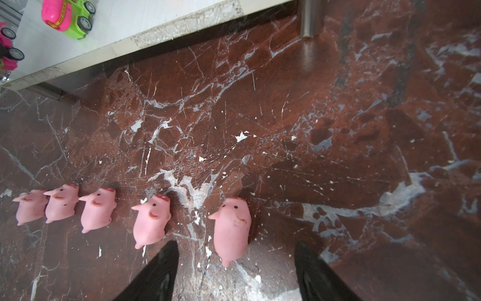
### If I drag the pink pig near (233, 215) straight away from the pale-pink pig near (154, 215), which way does it move in the image, right or left?
A. right B. left
A. right

### In the camera view, does sliding the pink pig near (233, 215) toward the pale-pink pig near (154, 215) mean moving it right or left?
A. right B. left
B. left

